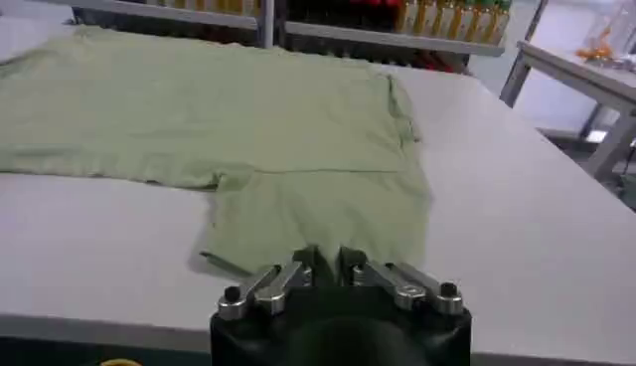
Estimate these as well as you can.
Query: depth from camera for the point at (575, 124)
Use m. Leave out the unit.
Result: 2.28
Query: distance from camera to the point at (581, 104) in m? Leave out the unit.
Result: 2.22
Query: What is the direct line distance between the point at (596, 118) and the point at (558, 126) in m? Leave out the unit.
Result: 0.25
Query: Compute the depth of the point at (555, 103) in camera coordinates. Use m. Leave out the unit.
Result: 2.22
